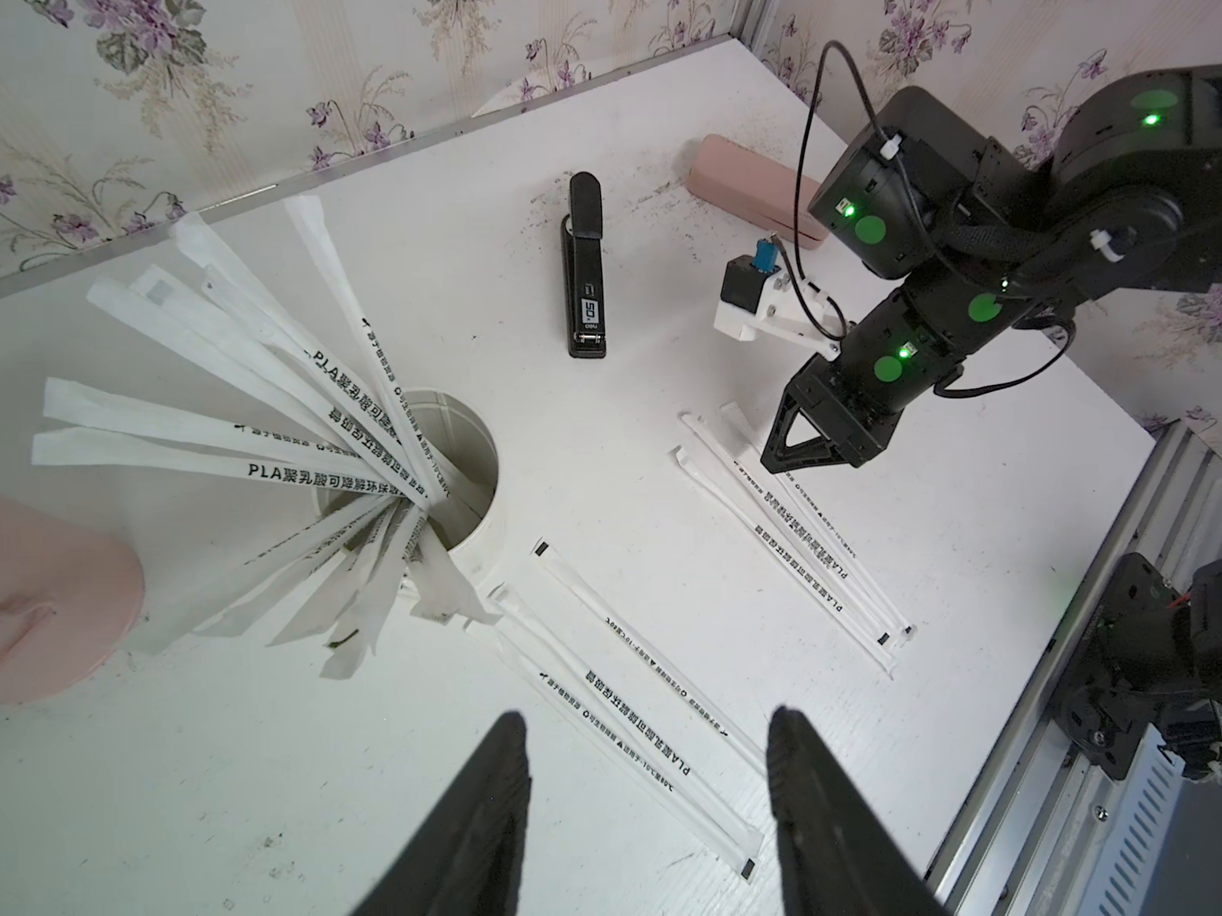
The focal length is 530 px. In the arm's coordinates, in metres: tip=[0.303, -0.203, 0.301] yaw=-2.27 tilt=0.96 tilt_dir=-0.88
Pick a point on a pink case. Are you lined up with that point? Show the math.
Pink case: at (40, 610)
Spot straight below the gripper: (557, 728)
Offset right in the image: about -0.254 m
Offset up in the image: about 0.049 m
Image right, in the arm's axes = (cos(yaw), sin(yaw)) = (cos(-2.27), sin(-2.27)) = (-0.644, -0.765)
Image up, in the arm's axes = (-sin(yaw), cos(yaw)) = (0.765, -0.644)
Move = offset right * image right + offset up * image up = -0.254 * (-0.644, -0.765) + 0.049 * (0.765, -0.644) = (0.201, 0.163) m
Target = tip + move = (0.303, -0.203) + (0.201, 0.163) = (0.504, -0.040) m
Length of the move = sqrt(0.201^2 + 0.163^2) = 0.259 m
Lined up (within 0.02 m)? 0.259 >= 0.02, so no
